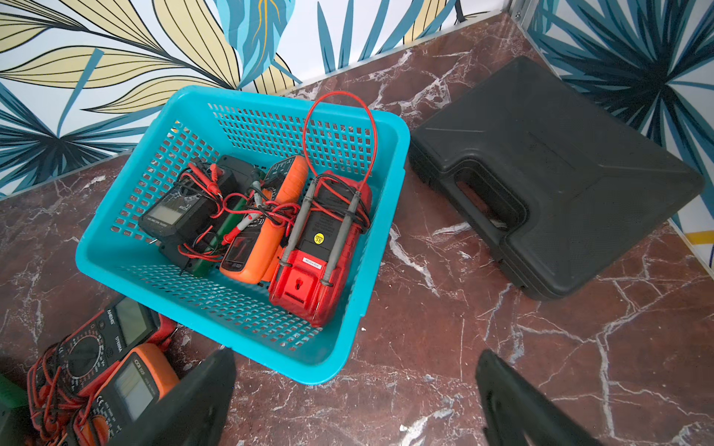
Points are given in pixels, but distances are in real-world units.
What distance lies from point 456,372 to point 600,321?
162mm

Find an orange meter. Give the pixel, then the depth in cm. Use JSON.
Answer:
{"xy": [263, 238], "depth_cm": 29.9}

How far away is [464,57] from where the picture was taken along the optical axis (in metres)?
0.426

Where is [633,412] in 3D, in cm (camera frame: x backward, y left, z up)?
(-24.2, -27.3, -17.4)

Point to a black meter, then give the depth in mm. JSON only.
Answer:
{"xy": [181, 209], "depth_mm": 320}

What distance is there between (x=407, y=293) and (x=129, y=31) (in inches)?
20.92

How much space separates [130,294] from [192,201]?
116 mm

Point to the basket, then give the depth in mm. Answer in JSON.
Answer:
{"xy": [277, 339], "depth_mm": 244}

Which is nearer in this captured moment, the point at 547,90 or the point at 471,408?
the point at 471,408

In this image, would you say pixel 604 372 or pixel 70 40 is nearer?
pixel 604 372

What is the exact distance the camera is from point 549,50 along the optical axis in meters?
0.447

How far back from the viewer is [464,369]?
27.8cm

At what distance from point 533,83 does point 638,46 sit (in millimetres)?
146

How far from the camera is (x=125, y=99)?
44.8 cm

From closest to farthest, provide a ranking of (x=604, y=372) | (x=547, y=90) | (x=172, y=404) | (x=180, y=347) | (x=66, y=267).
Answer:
(x=172, y=404), (x=604, y=372), (x=547, y=90), (x=180, y=347), (x=66, y=267)

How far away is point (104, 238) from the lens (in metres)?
0.318

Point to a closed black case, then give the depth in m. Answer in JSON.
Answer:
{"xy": [560, 173], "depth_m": 0.266}

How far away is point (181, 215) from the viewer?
31.4cm

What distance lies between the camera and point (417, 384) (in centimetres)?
28.2

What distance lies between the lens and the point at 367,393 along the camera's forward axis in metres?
0.288

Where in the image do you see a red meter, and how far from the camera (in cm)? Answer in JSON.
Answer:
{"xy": [320, 251], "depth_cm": 30.2}

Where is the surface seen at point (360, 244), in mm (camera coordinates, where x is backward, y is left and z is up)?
(-337, -13, -31)
